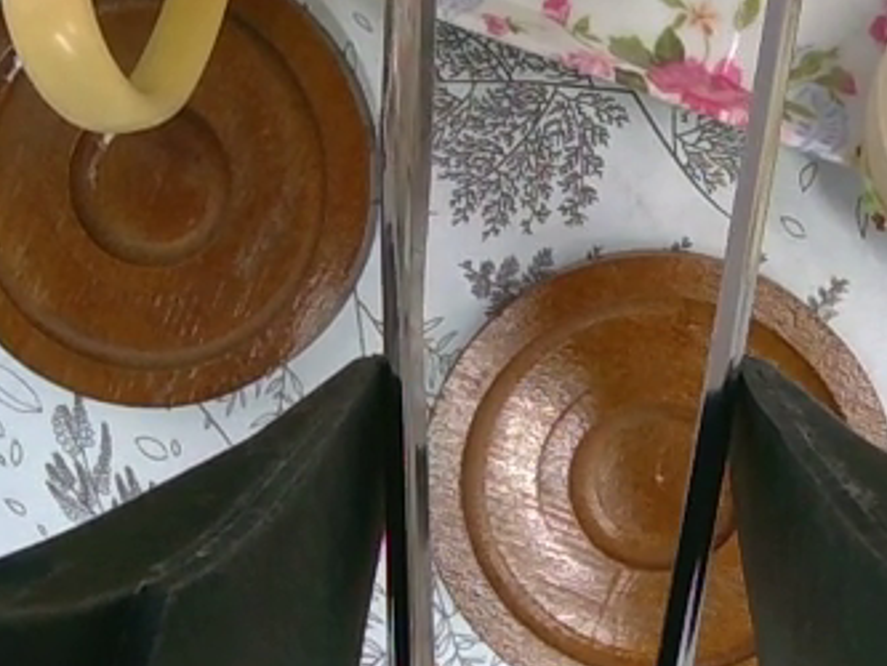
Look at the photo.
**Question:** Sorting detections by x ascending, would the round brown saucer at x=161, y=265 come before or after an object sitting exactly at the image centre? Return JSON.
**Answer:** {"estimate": "before"}

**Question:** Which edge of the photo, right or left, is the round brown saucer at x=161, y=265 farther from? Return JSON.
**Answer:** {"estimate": "right"}

